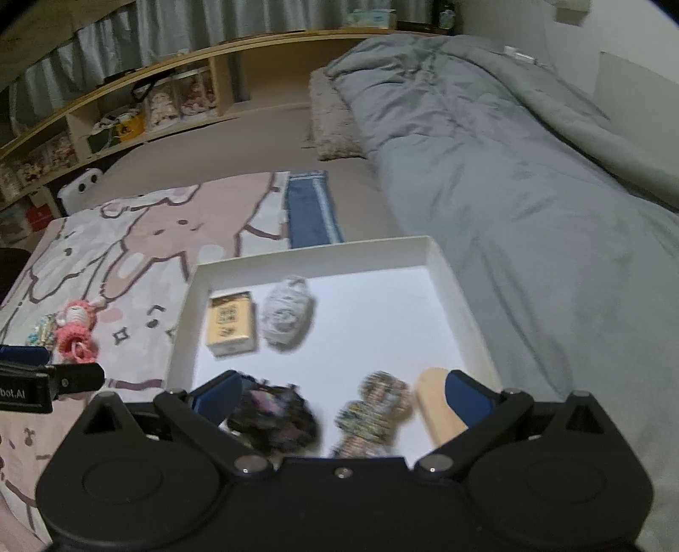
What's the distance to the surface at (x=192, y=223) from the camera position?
around 55.5 centimeters
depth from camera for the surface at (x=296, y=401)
around 26.0 centimeters
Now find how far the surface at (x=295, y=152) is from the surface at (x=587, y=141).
around 71.3 centimeters
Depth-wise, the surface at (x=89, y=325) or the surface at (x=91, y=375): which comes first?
the surface at (x=91, y=375)
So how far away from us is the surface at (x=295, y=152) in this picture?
around 80.1 centimeters
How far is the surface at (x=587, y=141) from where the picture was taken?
around 40.5 centimeters
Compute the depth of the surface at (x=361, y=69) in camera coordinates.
around 65.7 centimeters
